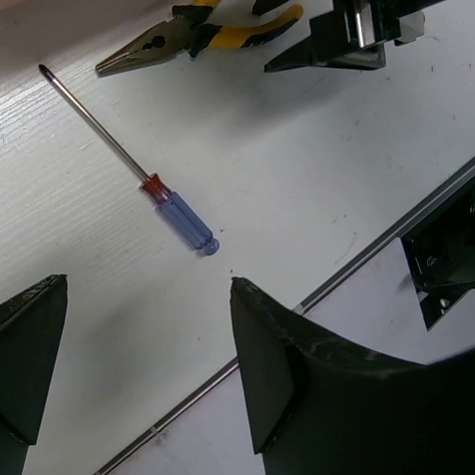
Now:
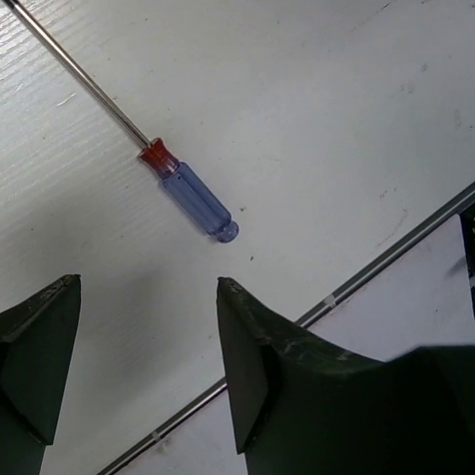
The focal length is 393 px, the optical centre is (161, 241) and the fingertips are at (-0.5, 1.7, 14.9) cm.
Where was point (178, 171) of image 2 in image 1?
[170, 198]
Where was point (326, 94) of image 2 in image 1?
[284, 141]
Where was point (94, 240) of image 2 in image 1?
[103, 254]
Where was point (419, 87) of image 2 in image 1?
[355, 137]
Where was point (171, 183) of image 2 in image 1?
[165, 207]
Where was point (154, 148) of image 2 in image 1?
[151, 180]
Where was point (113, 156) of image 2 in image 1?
[120, 187]
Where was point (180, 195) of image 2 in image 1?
[172, 216]
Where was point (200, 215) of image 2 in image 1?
[188, 232]
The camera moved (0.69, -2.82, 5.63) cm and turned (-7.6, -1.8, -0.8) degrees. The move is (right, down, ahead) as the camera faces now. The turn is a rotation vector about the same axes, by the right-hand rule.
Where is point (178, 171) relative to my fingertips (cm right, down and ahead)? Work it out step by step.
In image 1: (170, 198)
Lens distortion: small
Without the rotation = (170, 198) rotated by (7.6, 1.8, 0.8) degrees = (184, 144)
Parallax in y = 144 − 171 = -27 px
Pixels from centre = 144 − 241 = -97 px
Depth = (focal length × move down − pixels from centre × move ahead) ÷ parallax = (393 × (-2.82) − (-97) × 5.63) ÷ (-27) = (-1108.26 − (-546.11)) ÷ (-27) = -562.15 ÷ (-27) = 20.8 cm
Right of the camera = (x − centre x) × depth ÷ focal length = (178 − 161) × 20.8 ÷ 393 = 0.9 cm
Down from the camera = (y − centre y) × depth ÷ focal length = (171 − 241) × 20.8 ÷ 393 = -3.7 cm
From the fingertips = (right, down, depth) − fingertips = (0.9, -3.7, 20.8) − (-0.5, 1.7, 14.9) = (1.4, -5.4, 5.9) cm
Between the fingers? no
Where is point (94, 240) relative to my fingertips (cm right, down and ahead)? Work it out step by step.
In image 1: (103, 254)
Lens distortion: small
Without the rotation = (103, 254) rotated by (7.6, 1.8, 0.8) degrees = (116, 201)
Parallax in y = 201 − 240 = -39 px
Pixels from centre = 201 − 241 = -40 px
Depth = (focal length × move down − pixels from centre × move ahead) ÷ parallax = (393 × (-2.82) − (-40) × 5.63) ÷ (-39) = (-1108.26 − (-225.2)) ÷ (-39) = -883.06 ÷ (-39) = 22.6 cm
Right of the camera = (x − centre x) × depth ÷ focal length = (94 − 161) × 22.6 ÷ 393 = -3.9 cm
Down from the camera = (y − centre y) × depth ÷ focal length = (240 − 241) × 22.6 ÷ 393 = -0.1 cm
From the fingertips = (right, down, depth) − fingertips = (-3.9, -0.1, 22.6) − (-0.5, 1.7, 14.9) = (-3.4, -1.8, 7.7) cm
Between the fingers? no
